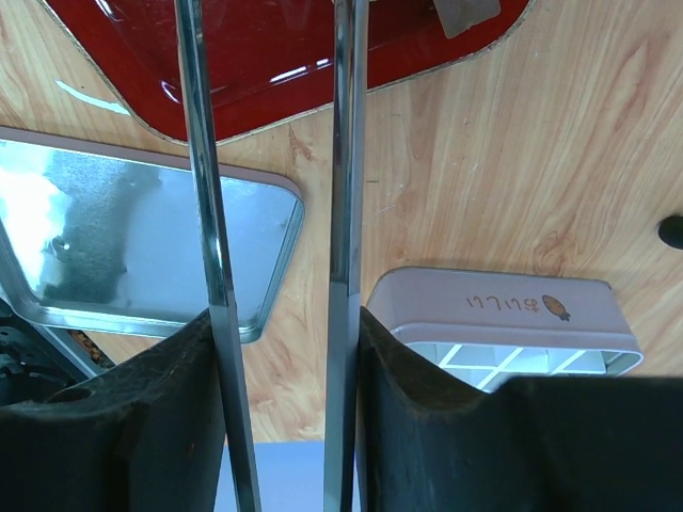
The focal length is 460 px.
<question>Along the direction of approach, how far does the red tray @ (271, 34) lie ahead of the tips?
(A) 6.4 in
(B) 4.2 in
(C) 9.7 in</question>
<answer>B</answer>
